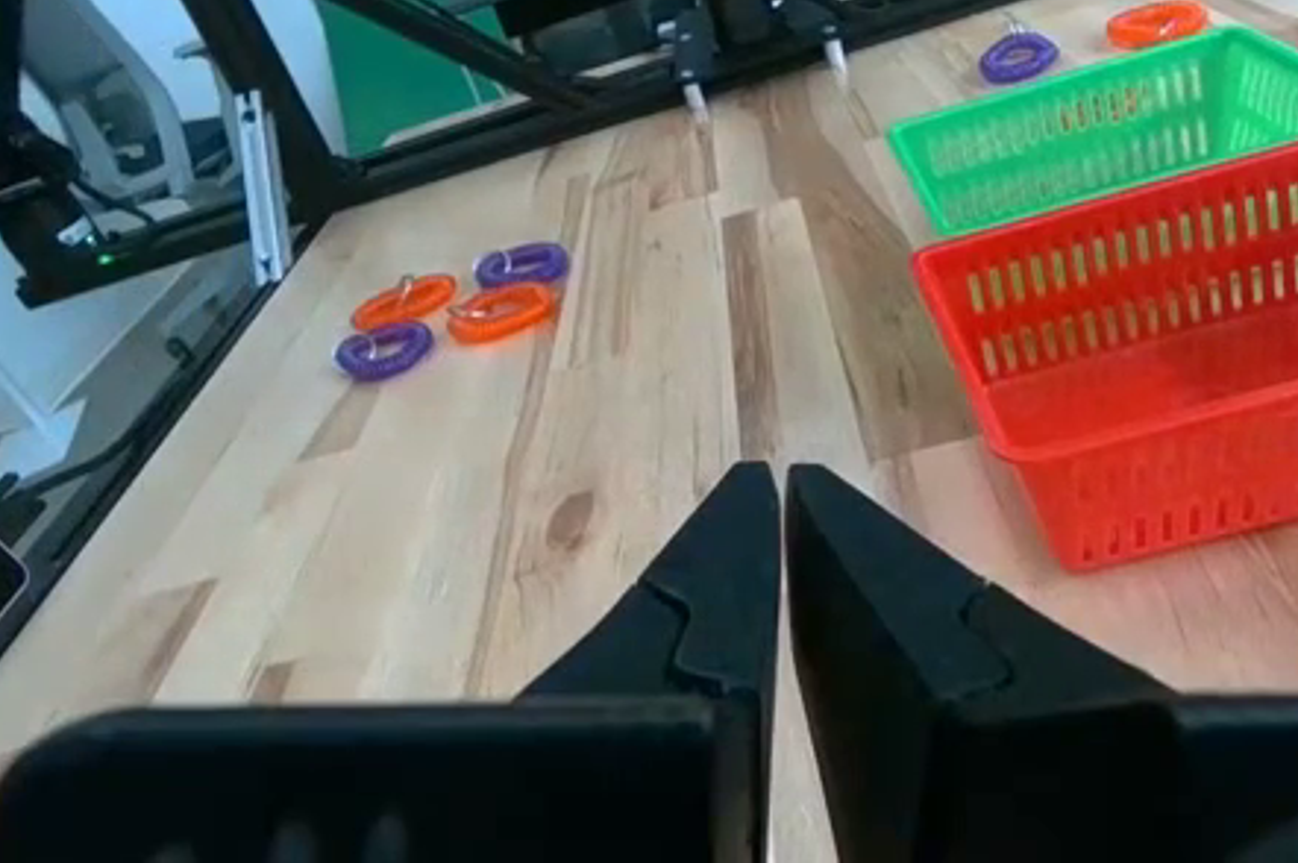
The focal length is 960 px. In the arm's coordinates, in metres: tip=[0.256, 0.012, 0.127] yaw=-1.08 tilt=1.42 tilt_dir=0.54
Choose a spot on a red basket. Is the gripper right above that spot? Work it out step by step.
Red basket: at (1287, 336)
Going straight down, the gripper lands: below the picture
Error right in the picture ≈ 0.154 m
Error up in the picture ≈ 0.191 m
Picture right, in the arm's axes = (cos(yaw), sin(yaw)) = (cos(-1.08), sin(-1.08)) = (0.471, -0.882)
Picture up, in the arm's axes = (-sin(yaw), cos(yaw)) = (0.882, 0.471)
Move = error right × picture right + error up × picture up = 0.154 × (0.471, -0.882) + 0.191 × (0.882, 0.471) = (0.241, -0.046) m
Target = tip + move = (0.256, 0.012) + (0.241, -0.046) = (0.497, -0.034) m
Distance to move = √(0.241² + (-0.046)²) = 0.245 m
Lined up (within 0.02 m)? 0.245 ≥ 0.02, so no
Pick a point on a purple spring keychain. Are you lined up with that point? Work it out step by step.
Purple spring keychain: at (380, 353)
Going straight down, the gripper lands: below the picture
Error right in the picture ≈ -0.229 m
Error up in the picture ≈ 0.358 m
Picture right, in the arm's axes = (cos(yaw), sin(yaw)) = (cos(-1.08), sin(-1.08)) = (0.471, -0.882)
Picture up, in the arm's axes = (-sin(yaw), cos(yaw)) = (0.882, 0.471)
Move = error right × picture right + error up × picture up = -0.229 × (0.471, -0.882) + 0.358 × (0.882, 0.471) = (0.208, 0.371) m
Target = tip + move = (0.256, 0.012) + (0.208, 0.371) = (0.464, 0.383) m
Distance to move = √(0.208² + 0.371²) = 0.425 m
Lined up (within 0.02 m)? 0.425 ≥ 0.02, so no
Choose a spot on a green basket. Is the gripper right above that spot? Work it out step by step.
Green basket: at (1223, 95)
Going straight down, the gripper lands: below the picture
Error right in the picture ≈ 0.190 m
Error up in the picture ≈ 0.307 m
Picture right, in the arm's axes = (cos(yaw), sin(yaw)) = (cos(-1.08), sin(-1.08)) = (0.471, -0.882)
Picture up, in the arm's axes = (-sin(yaw), cos(yaw)) = (0.882, 0.471)
Move = error right × picture right + error up × picture up = 0.190 × (0.471, -0.882) + 0.307 × (0.882, 0.471) = (0.360, -0.023) m
Target = tip + move = (0.256, 0.012) + (0.360, -0.023) = (0.616, -0.011) m
Distance to move = √(0.360² + (-0.023)²) = 0.361 m
Lined up (within 0.02 m)? 0.361 ≥ 0.02, so no
